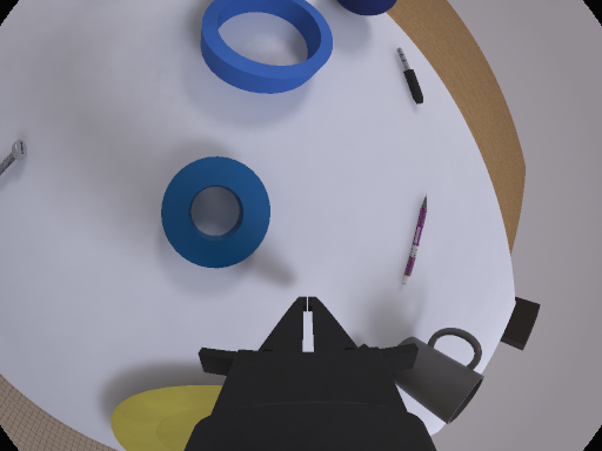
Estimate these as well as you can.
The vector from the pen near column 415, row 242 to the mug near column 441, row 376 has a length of 6.0 in.
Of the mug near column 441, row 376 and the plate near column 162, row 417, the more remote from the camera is the mug.
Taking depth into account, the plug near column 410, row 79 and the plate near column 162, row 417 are 16.5 in apart.
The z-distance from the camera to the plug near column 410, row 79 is 7.3 in.
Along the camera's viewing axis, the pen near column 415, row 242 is 8.3 in out.
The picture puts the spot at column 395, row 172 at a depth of 7.7 in.
